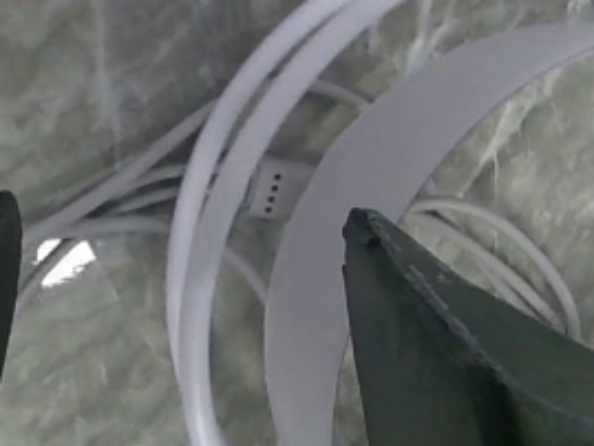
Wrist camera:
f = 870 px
Query: Please tell me the depth of pixel x=177, y=354 as seen from the camera.
Result: About 18.5 centimeters.
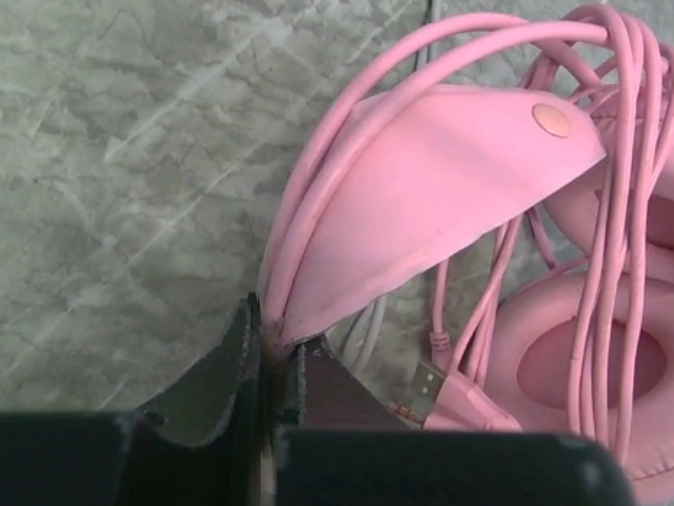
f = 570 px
Query: Please tell me the depth of pixel x=286, y=205 as seen from the camera.
Result: About 13.0 centimeters.
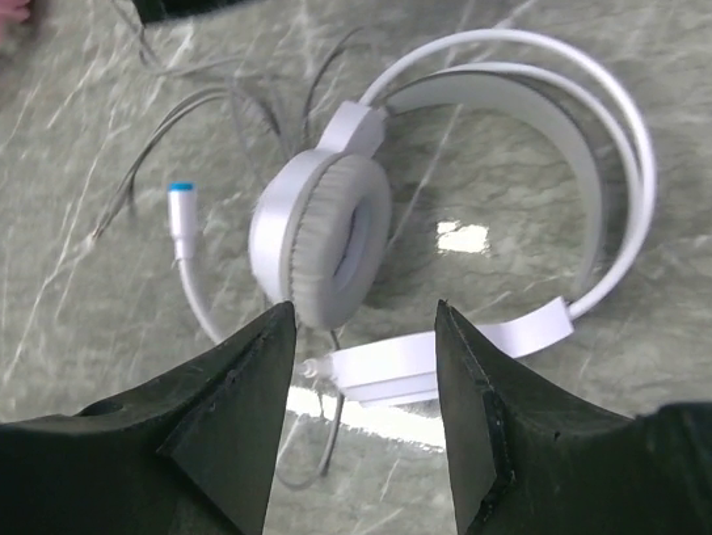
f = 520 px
Query: Please tell me the depth of pixel x=176, y=523 as seen from the camera.
Result: About 7.1 centimeters.
